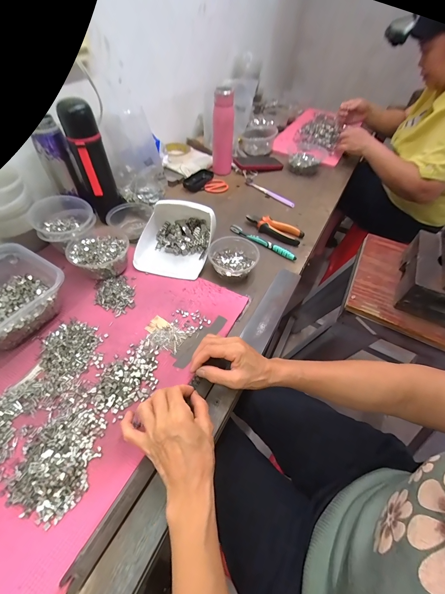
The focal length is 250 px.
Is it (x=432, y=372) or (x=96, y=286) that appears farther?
(x=96, y=286)

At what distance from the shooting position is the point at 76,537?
283 millimetres

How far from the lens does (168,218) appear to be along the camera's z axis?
0.614m

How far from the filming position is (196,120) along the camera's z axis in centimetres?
101.3

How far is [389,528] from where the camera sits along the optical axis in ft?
0.878

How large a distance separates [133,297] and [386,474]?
0.519 m

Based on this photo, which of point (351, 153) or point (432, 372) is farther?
point (351, 153)

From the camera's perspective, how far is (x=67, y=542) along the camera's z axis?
0.919 ft

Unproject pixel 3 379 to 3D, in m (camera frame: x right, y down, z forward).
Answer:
(-0.339, 0.128, 0.390)

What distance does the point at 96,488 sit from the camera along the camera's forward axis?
0.310 m

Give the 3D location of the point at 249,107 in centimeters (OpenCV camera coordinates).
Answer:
(9.3, -66.0, 87.6)

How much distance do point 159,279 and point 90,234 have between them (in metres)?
0.188

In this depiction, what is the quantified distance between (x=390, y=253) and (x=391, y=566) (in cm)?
65.1

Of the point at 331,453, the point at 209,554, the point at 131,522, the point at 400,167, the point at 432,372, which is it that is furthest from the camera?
the point at 400,167

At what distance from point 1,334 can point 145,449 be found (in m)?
0.293

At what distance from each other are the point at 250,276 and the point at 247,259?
3.8 cm

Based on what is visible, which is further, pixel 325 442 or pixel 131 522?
pixel 325 442

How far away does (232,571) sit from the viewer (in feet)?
1.327

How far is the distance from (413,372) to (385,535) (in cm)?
19.9

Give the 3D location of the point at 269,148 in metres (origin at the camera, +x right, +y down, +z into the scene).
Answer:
(0.175, -0.555, 0.944)

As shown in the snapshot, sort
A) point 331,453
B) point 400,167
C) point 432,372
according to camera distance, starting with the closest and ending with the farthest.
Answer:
point 432,372 → point 331,453 → point 400,167

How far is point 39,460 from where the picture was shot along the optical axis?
317mm

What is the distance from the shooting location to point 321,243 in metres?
1.325
